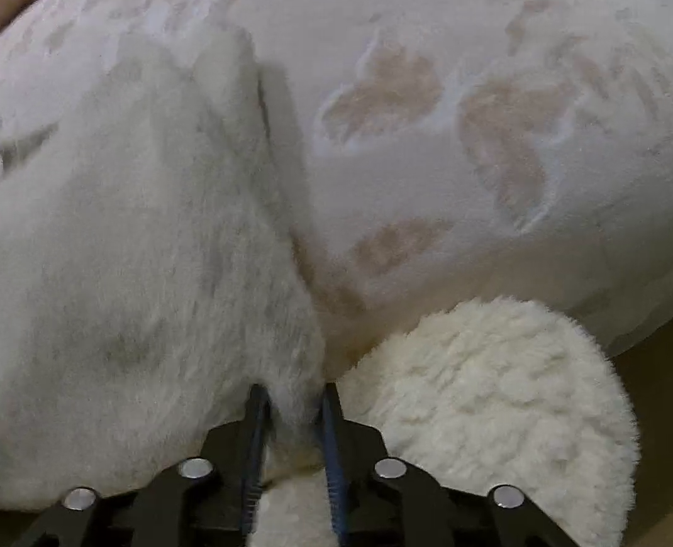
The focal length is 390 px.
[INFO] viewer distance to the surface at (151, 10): 273 mm
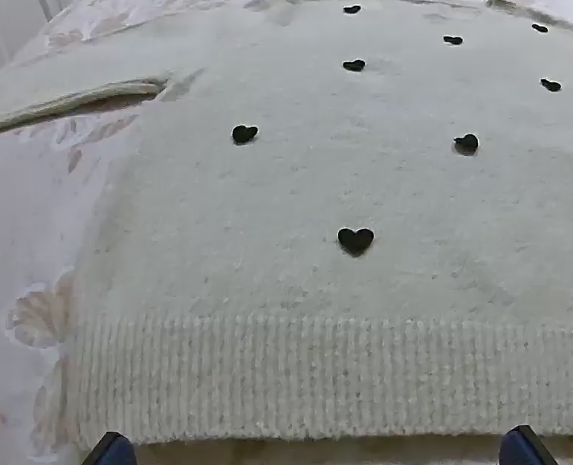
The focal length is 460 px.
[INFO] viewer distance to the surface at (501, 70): 367 mm
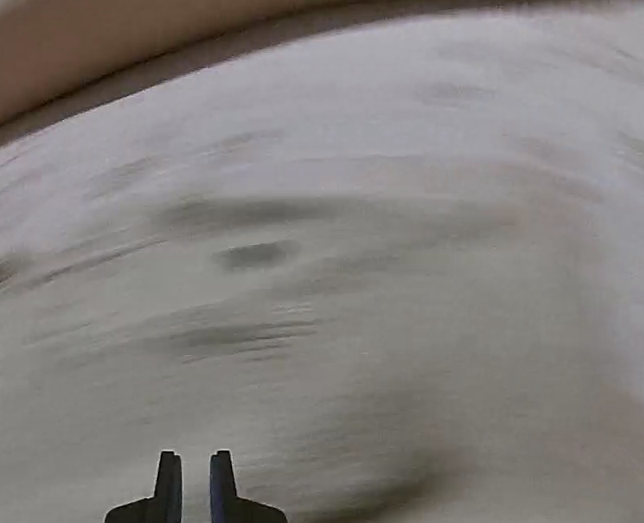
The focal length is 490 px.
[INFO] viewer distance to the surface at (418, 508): 168 mm
